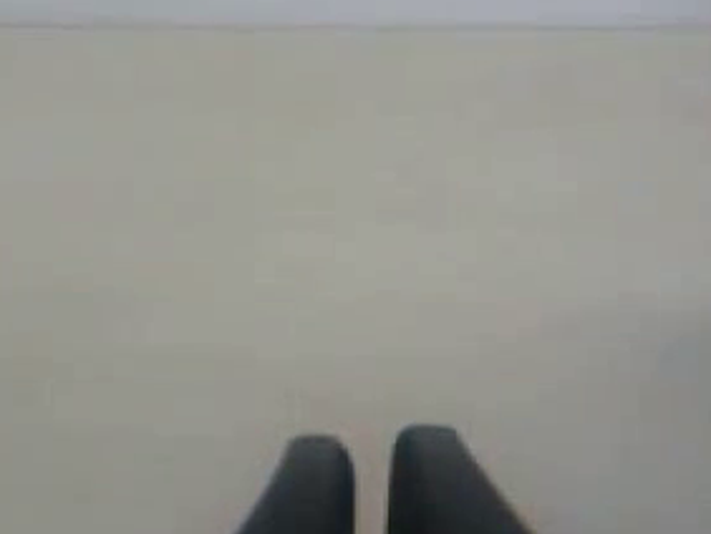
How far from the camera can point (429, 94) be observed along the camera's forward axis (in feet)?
2.063

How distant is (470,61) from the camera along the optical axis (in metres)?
0.662

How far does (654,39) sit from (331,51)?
0.179 m

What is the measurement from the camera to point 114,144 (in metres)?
0.585

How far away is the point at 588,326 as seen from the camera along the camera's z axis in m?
0.454

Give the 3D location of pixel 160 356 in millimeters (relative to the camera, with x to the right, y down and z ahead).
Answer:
(-70, 32, 443)

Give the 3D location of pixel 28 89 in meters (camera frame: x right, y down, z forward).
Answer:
(-0.167, -0.091, 0.638)

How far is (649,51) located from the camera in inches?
26.31

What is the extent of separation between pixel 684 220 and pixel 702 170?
0.048 meters

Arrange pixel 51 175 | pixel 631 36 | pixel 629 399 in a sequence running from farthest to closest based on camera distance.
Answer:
pixel 631 36, pixel 51 175, pixel 629 399

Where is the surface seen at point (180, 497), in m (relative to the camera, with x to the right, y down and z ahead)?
(-0.054, 0.071, 0.383)

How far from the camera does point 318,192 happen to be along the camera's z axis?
54.2 cm

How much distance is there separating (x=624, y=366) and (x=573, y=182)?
135mm

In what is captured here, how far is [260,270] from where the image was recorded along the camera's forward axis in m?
0.490

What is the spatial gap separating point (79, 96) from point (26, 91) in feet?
0.092

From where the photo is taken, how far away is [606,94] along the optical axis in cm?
62.3

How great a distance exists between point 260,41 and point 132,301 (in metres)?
0.259

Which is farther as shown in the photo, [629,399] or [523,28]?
[523,28]

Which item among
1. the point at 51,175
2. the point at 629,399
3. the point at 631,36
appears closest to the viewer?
the point at 629,399

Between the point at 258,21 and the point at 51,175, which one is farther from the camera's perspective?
the point at 258,21

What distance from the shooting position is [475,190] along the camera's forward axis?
542 millimetres
